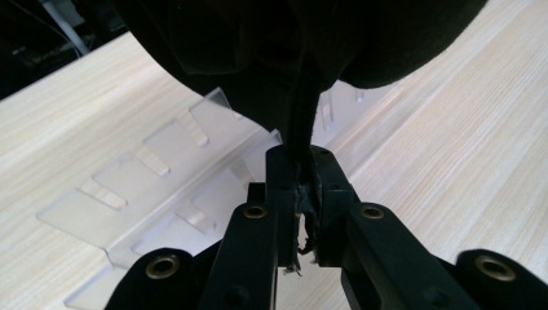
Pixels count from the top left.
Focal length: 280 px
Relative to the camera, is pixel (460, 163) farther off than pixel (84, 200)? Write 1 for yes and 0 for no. 1
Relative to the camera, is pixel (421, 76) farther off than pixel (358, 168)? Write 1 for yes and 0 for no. 1
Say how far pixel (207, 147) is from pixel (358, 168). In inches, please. 5.0 inches
